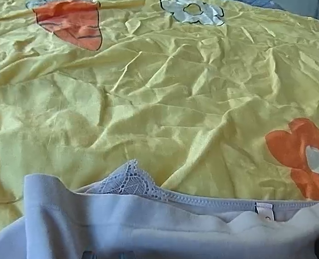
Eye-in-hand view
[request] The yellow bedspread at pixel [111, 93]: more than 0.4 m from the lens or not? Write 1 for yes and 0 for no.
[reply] 0
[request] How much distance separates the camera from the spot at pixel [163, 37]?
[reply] Maybe 39.6 cm.
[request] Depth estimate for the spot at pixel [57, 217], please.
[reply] It's about 16.2 cm away.
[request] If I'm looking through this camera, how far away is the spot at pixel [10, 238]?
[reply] 15.8 cm from the camera.
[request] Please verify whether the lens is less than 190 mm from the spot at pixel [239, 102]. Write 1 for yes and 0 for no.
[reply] 0
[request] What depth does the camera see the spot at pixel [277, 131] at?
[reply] Roughly 28.8 cm from the viewpoint.
